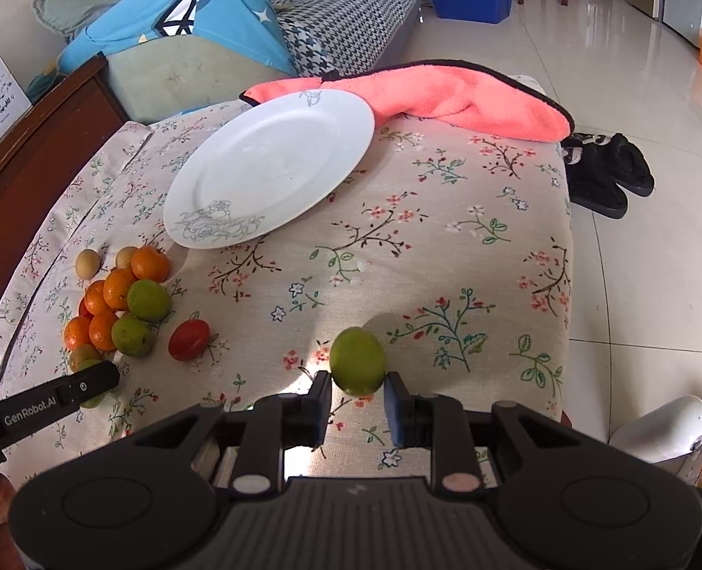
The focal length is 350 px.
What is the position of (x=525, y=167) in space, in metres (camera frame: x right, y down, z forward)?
(0.130, -0.089, 0.233)

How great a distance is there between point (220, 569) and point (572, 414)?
0.51m

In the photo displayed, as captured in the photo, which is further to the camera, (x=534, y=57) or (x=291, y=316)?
(x=534, y=57)

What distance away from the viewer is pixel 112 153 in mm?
427

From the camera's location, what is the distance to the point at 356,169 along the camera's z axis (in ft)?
0.89

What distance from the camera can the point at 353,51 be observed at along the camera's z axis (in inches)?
25.12

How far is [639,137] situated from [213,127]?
100.5cm

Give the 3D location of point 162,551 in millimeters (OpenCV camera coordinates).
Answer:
(-28, 38, 35)

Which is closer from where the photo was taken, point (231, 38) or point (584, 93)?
point (231, 38)

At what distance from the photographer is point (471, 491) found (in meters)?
0.05

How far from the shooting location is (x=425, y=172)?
0.25m

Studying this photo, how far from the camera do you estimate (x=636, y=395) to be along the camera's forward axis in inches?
15.05

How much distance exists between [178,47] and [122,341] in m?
0.42

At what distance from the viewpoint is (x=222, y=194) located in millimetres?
289

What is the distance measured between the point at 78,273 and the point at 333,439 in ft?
1.00

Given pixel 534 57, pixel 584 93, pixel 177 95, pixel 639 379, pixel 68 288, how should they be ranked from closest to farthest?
pixel 68 288 → pixel 639 379 → pixel 177 95 → pixel 584 93 → pixel 534 57

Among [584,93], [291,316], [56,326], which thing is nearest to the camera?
[291,316]

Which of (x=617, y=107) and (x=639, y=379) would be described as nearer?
(x=639, y=379)

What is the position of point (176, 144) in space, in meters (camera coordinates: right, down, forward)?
(-0.232, -0.188, 0.407)

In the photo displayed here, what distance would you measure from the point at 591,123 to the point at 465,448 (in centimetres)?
100.7

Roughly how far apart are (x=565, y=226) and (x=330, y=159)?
178mm

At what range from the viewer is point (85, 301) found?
0.24m

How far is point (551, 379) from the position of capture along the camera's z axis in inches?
6.10
